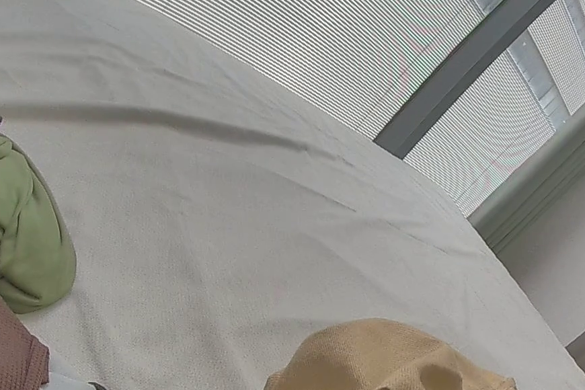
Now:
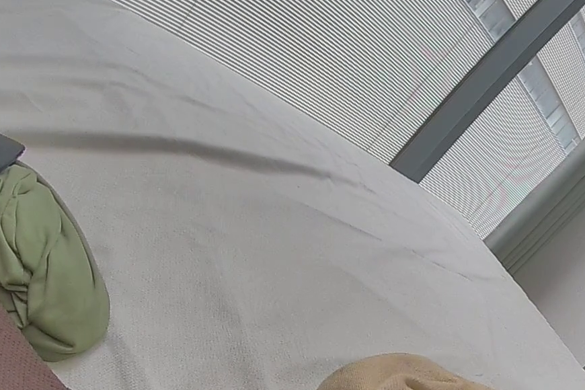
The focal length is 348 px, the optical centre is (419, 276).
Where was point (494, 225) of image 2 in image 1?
[478, 203]
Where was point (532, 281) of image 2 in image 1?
[515, 260]
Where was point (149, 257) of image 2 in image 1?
[117, 220]
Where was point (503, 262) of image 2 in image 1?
[487, 240]
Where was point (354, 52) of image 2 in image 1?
[339, 27]
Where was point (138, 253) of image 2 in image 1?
[107, 216]
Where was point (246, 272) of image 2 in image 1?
[212, 236]
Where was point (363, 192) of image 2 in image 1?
[342, 165]
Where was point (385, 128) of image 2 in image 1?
[372, 104]
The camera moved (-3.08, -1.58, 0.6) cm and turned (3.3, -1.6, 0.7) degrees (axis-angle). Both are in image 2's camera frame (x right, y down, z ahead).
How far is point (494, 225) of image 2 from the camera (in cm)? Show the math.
Match in image 1: (478, 203)
Lens distortion: small
With the camera's turn undone = (478, 203) rotated by (-3.3, 1.6, -0.7) degrees = (487, 223)
Disparity in x = 487 - 494 = -7 px, too small to triangulate
Estimated depth ≈ 204.4 cm
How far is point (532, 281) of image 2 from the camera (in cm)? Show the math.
Match in image 1: (515, 260)
Lens distortion: small
With the camera's turn undone = (515, 260) rotated by (-3.3, 1.6, -0.7) degrees = (525, 279)
Disparity in x = 525 - 532 = -7 px, too small to triangulate
Estimated depth ≈ 224.8 cm
